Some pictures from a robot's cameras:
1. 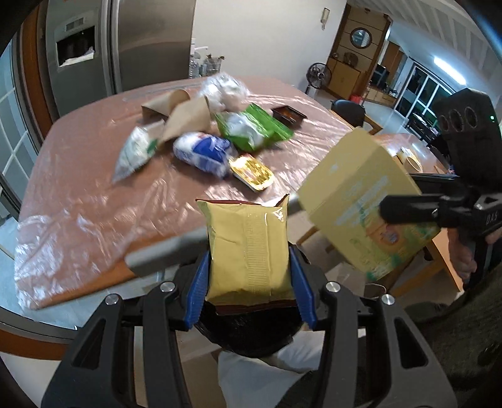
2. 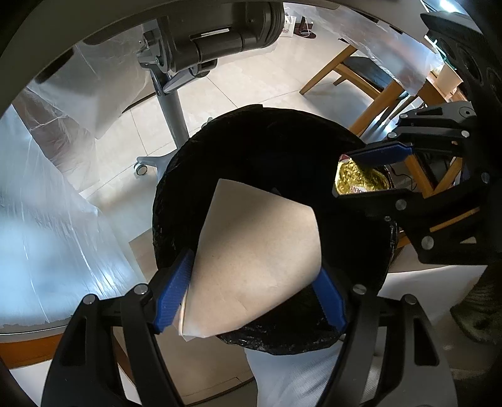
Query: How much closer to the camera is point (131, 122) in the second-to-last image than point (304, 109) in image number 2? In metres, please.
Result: 0.825 m
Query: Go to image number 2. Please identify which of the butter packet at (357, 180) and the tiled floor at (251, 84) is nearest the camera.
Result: the butter packet
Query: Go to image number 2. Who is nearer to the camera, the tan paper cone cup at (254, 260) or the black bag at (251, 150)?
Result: the tan paper cone cup
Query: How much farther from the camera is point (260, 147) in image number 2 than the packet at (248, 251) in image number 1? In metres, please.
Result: 0.116 m
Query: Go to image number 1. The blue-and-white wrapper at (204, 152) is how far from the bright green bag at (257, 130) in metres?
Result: approximately 0.085 m
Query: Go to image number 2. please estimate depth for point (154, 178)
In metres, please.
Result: approximately 0.870 m
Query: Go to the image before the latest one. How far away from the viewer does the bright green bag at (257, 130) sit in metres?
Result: approximately 0.246 m
